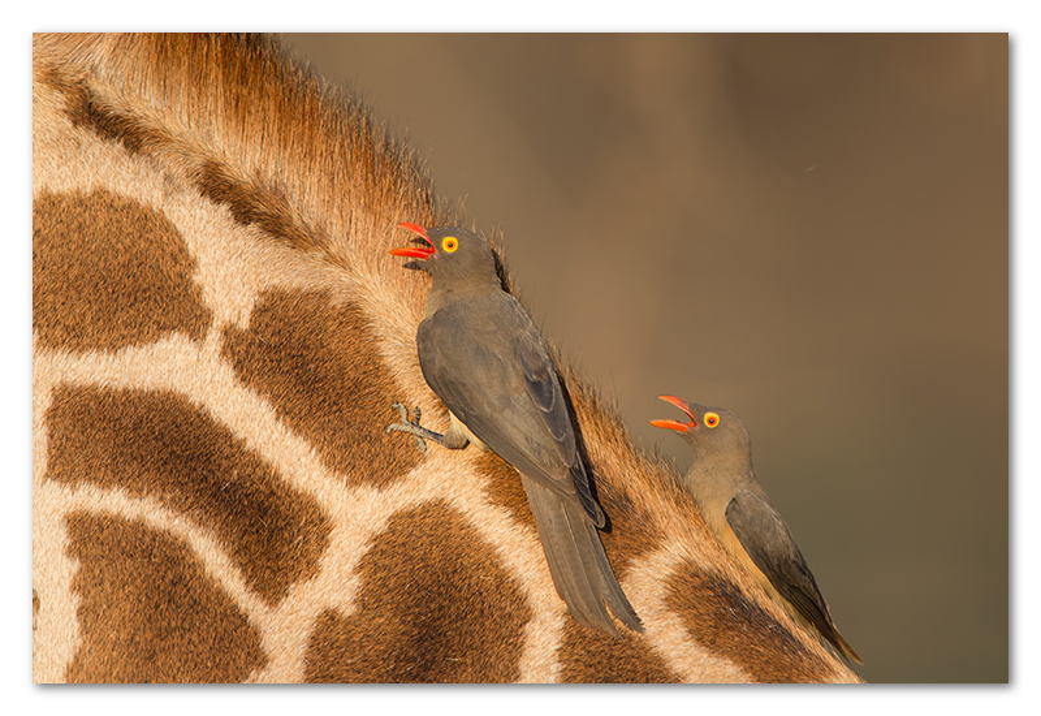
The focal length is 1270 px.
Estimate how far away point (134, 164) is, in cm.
56.8
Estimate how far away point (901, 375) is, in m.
0.604
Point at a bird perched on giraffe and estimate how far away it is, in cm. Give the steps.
Pixel: (512, 410)
Edges: (422, 227), (617, 633)
Size in the image = sqrt((617 - 422)**2 + (633 - 227)**2) = 450 px
True size ~ 19.0 cm
Depth = focal length * true size / size in the image = 1270 * 19.0 / 450 = 53.6 cm
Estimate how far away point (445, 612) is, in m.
0.547
